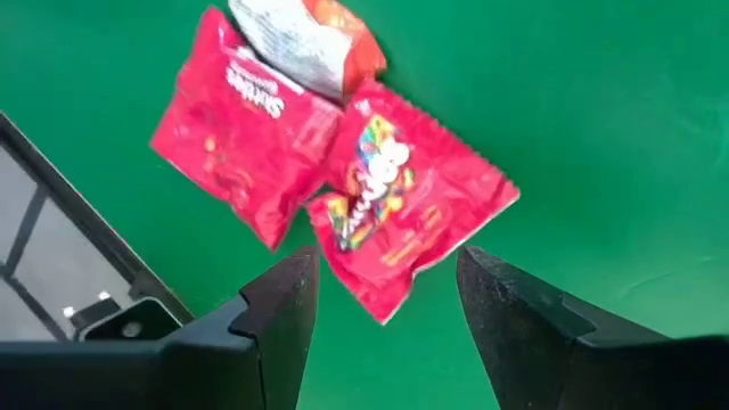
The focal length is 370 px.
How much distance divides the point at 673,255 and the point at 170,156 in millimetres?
223

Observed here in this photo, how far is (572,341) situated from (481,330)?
0.03m

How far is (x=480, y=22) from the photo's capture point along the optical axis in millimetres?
136

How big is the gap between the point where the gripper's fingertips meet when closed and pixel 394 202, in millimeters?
39

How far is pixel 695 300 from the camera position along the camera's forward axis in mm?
131

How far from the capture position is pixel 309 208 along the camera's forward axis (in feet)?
0.50

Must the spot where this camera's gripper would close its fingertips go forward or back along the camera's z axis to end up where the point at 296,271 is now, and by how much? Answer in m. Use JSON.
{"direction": "back", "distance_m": 0.023}

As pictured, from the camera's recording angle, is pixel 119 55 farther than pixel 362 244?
Yes

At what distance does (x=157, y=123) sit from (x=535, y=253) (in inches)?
7.73

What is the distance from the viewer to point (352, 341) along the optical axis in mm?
183

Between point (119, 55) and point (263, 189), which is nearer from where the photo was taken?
point (263, 189)

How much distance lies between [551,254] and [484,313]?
0.07 meters

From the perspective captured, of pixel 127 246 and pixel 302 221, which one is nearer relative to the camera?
pixel 302 221

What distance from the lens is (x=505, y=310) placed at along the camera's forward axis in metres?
0.08

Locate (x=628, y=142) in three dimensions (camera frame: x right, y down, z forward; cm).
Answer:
(9.3, -2.1, 12.9)

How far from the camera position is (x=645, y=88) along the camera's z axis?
12.4 cm

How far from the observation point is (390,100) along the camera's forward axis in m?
0.14

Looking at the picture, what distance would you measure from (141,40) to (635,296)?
25.4 centimetres

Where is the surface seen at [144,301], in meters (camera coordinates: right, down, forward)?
(-0.122, 0.054, 0.205)

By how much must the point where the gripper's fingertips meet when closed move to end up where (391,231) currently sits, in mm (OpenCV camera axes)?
(1, -7, 38)

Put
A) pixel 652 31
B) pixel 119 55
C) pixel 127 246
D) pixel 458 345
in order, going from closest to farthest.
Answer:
pixel 652 31, pixel 458 345, pixel 119 55, pixel 127 246

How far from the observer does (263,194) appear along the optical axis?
16.5 cm

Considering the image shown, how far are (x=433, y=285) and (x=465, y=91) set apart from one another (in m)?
0.08

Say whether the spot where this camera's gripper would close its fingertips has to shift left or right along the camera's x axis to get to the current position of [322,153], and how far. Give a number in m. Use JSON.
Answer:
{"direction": "left", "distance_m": 0.027}

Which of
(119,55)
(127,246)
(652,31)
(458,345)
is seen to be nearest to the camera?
(652,31)

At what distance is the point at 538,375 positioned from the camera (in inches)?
2.71

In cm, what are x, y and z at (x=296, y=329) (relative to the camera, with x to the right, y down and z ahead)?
(-1.4, 2.7, 8.1)
